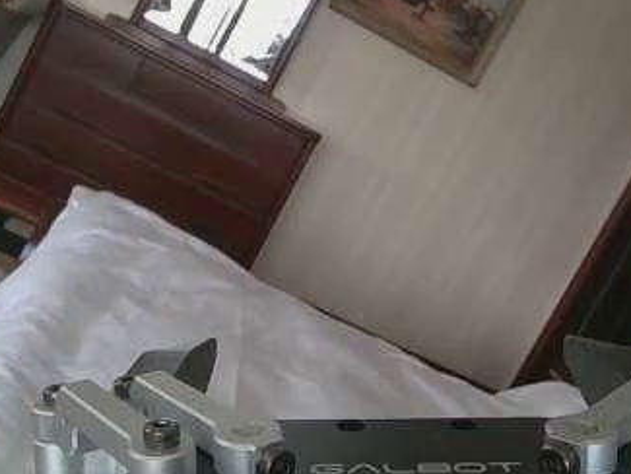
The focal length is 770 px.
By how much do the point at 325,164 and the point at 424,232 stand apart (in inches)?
23.26

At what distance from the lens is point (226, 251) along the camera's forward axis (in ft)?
10.329

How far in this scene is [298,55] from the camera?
343.5 centimetres

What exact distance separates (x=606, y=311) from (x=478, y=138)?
106.5 cm

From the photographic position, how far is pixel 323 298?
373.3 centimetres

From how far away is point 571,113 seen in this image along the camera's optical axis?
363.6cm

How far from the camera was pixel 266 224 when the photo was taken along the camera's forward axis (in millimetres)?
3138

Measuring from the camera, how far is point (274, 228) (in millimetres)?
3623

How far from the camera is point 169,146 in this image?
3016 millimetres

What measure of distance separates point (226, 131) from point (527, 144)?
4.959 ft

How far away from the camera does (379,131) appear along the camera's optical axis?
3.563 m

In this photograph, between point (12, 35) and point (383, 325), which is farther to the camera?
point (383, 325)

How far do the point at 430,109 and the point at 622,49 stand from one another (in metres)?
0.992

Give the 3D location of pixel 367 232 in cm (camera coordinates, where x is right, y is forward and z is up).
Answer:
(25.3, 367.8, 2.6)

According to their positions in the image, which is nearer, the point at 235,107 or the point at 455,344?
the point at 235,107

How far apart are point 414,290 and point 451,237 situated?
31.4 centimetres

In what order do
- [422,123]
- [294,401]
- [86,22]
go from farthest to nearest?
[422,123] → [86,22] → [294,401]

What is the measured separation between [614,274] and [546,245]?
0.353 meters

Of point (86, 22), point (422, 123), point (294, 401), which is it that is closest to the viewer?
point (294, 401)

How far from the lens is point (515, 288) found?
3827 millimetres

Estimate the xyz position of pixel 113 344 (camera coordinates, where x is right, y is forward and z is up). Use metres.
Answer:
(-0.272, 1.063, -0.144)

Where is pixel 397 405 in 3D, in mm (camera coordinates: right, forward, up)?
(147, 1395, -299)

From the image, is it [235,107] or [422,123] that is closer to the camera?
[235,107]
